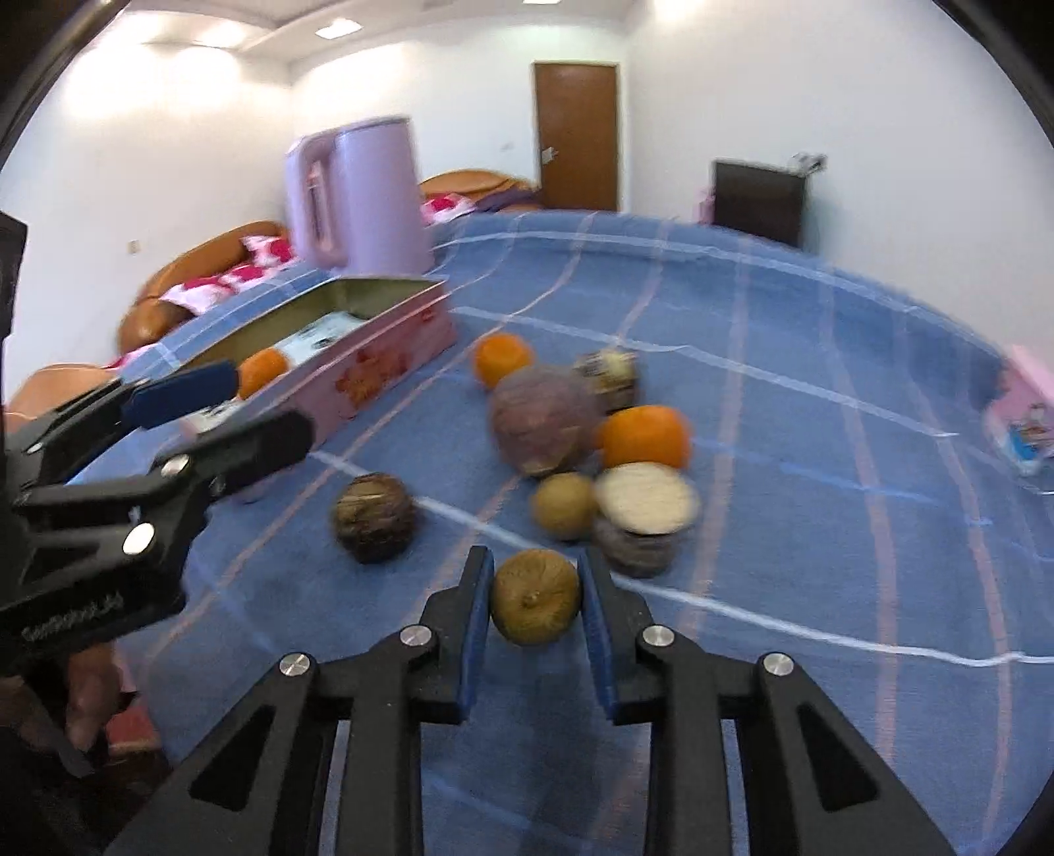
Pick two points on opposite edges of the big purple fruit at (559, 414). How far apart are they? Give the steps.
True size ≈ 4.5 cm
Edge pixels: (491, 435), (600, 402)
Apparent size = √((600 - 491)² + (435 - 402)²) = 114 px
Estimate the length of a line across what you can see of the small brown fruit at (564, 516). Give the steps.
True size ≈ 2.5 cm
Edge pixels: (558, 474), (568, 541)
Apparent size = √((568 - 558)² + (541 - 474)²) = 68 px
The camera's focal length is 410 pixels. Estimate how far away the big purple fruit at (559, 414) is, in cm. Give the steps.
Depth = focal length · true size / apparent size = 410 · 4.5 / 114 = 16.2 cm
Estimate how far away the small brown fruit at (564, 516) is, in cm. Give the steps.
Depth = focal length · true size / apparent size = 410 · 2.5 / 68 = 15.1 cm
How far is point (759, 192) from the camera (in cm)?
126.3
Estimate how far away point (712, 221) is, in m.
1.749
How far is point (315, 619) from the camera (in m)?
0.128
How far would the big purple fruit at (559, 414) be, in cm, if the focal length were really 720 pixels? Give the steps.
Depth = focal length · true size / apparent size = 720 · 4.5 / 114 = 28.4 cm
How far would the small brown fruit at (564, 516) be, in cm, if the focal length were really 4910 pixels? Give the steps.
Depth = focal length · true size / apparent size = 4910 · 2.5 / 68 = 180.5 cm
